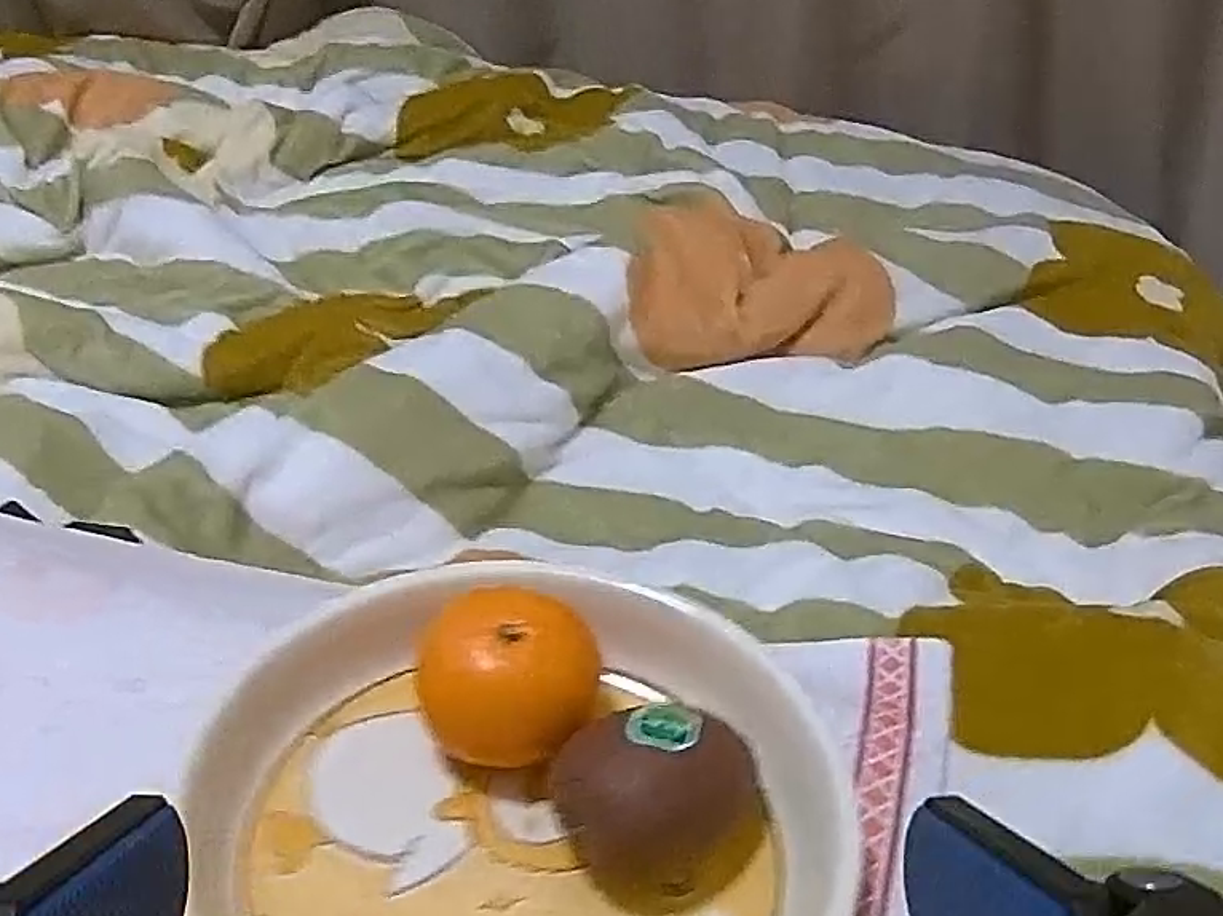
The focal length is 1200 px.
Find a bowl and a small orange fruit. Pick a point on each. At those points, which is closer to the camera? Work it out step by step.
Bowl: at (658, 637), depth ≈ 39.3 cm
Small orange fruit: at (506, 666), depth ≈ 35.1 cm
Comparison: 35.1 < 39.3
Closer: small orange fruit
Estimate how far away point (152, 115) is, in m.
1.149
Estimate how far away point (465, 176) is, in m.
1.104
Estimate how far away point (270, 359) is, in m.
0.852
